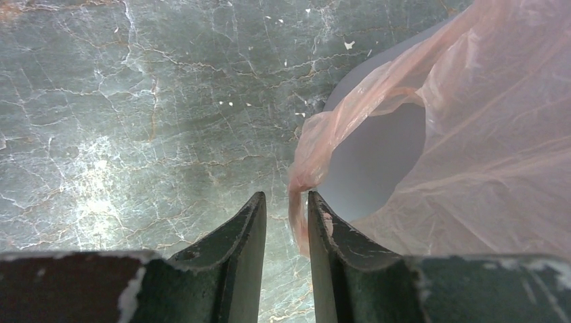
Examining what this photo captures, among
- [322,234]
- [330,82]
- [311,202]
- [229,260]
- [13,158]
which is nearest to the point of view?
[229,260]

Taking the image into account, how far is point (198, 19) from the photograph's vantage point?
206mm

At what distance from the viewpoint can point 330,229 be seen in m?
0.095

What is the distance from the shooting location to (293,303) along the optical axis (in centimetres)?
25.6

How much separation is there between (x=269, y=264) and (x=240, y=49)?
0.566ft

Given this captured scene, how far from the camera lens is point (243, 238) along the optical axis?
8.9cm

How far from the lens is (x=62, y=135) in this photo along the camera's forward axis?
0.182 metres

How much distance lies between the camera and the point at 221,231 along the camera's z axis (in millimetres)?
94

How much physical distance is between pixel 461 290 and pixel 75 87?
0.221 m

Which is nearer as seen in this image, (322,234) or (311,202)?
(322,234)

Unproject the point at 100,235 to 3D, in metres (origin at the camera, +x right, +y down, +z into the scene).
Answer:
(-0.123, 0.049, 0.194)

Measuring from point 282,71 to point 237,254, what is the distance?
18.5 cm

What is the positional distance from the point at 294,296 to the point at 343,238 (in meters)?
0.194

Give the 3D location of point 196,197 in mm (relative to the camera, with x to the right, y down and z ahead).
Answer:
(-65, 26, 216)

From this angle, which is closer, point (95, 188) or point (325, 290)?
point (325, 290)

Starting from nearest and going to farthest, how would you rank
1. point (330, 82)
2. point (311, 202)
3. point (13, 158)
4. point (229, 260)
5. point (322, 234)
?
1. point (229, 260)
2. point (322, 234)
3. point (311, 202)
4. point (13, 158)
5. point (330, 82)

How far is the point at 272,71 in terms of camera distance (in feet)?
0.755

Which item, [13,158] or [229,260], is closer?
[229,260]

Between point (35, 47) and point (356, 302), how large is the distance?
8.71 inches

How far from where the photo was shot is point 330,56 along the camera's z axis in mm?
249

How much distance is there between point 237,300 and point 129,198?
16.3cm

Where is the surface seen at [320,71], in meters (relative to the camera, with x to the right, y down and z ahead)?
(0.029, -0.076, 0.246)

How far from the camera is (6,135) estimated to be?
171 mm
